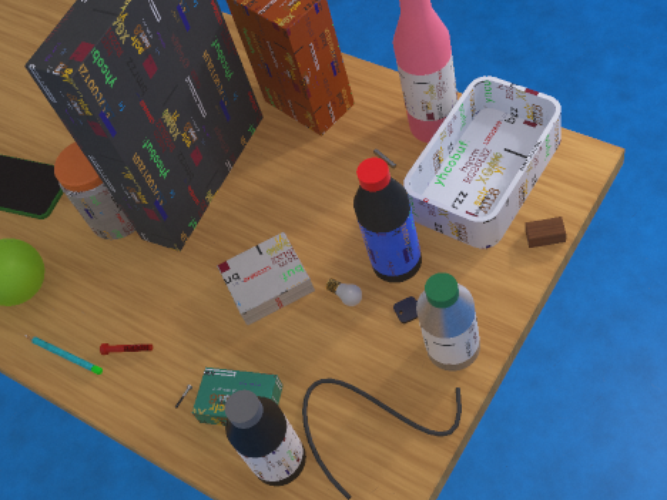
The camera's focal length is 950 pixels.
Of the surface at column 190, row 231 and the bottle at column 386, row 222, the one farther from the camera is the surface at column 190, row 231.
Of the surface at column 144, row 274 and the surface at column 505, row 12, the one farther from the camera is the surface at column 505, row 12.
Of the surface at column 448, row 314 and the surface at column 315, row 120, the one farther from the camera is the surface at column 315, row 120.
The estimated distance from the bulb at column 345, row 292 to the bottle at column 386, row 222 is 11 centimeters.
